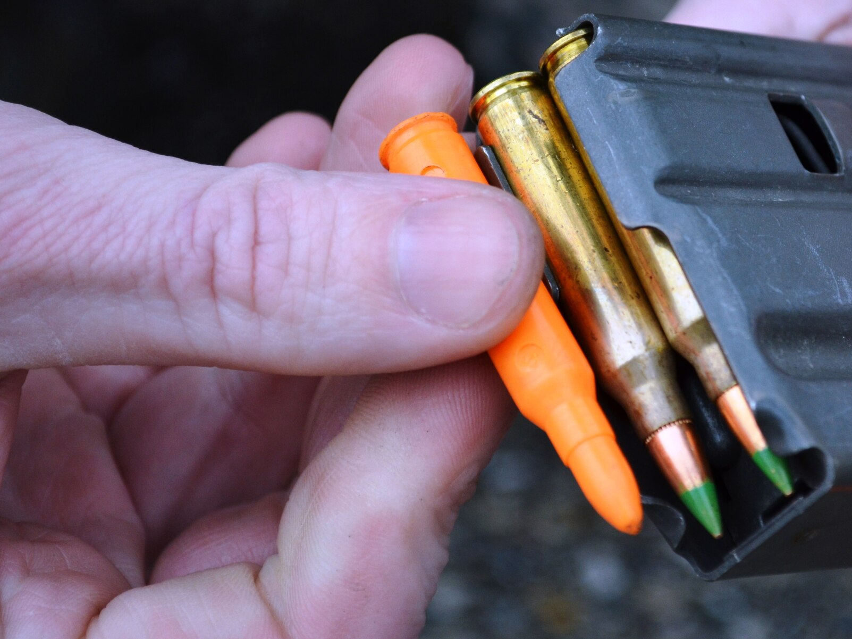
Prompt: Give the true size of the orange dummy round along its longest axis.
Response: Tip to tip, the orange dummy round measures about 54 millimeters.

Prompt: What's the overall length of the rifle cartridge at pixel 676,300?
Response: The longest side of the rifle cartridge at pixel 676,300 is approximately 58 millimeters.

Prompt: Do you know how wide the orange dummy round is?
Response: The orange dummy round is approximately 9 millimeters in width.

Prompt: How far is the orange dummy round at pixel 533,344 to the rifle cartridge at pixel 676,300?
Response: In the real scene, the orange dummy round at pixel 533,344 and the rifle cartridge at pixel 676,300 are separated by 17 millimeters, point to point.

